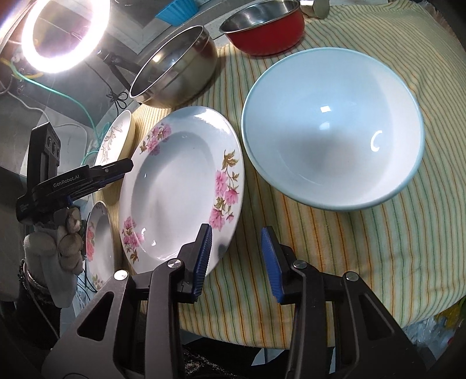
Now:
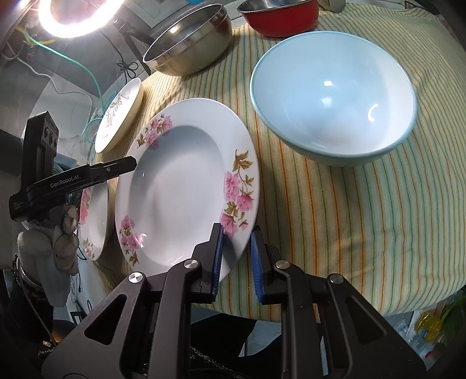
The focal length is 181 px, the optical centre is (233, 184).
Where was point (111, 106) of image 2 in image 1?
[105, 140]
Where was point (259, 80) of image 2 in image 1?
[251, 118]
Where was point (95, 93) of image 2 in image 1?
[89, 125]
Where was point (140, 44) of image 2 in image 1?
[127, 73]
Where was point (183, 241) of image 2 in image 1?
hidden
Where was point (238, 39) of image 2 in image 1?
[224, 61]
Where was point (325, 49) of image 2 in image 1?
[318, 69]
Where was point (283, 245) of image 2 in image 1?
hidden
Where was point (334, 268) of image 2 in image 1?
hidden
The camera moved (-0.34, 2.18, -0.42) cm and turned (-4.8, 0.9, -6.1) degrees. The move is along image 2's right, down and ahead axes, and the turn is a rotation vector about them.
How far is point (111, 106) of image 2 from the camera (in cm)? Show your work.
Same point in image 1: (105, 140)
Lens distortion: too large to triangulate
Depth ≈ 34.2 cm
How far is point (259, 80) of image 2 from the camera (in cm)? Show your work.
Same point in image 1: (251, 118)
Lens distortion: too large to triangulate
Depth ≈ 10.6 cm
